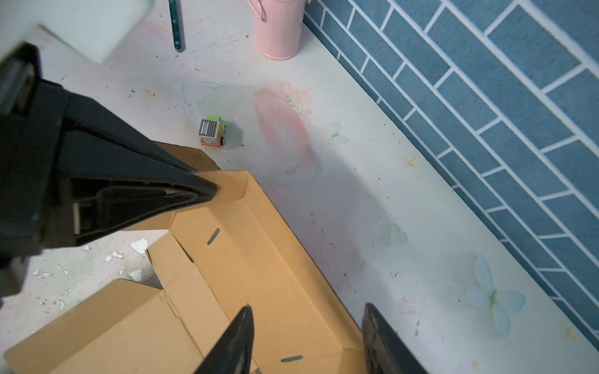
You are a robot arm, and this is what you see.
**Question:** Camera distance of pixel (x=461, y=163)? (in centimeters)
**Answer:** 37.5

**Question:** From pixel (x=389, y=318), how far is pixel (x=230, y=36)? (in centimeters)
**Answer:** 54.6

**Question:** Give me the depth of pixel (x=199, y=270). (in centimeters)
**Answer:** 27.1

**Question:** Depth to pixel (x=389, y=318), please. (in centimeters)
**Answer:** 31.9

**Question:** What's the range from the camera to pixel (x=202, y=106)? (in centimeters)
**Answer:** 36.0

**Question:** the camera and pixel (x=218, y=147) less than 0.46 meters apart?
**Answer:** yes

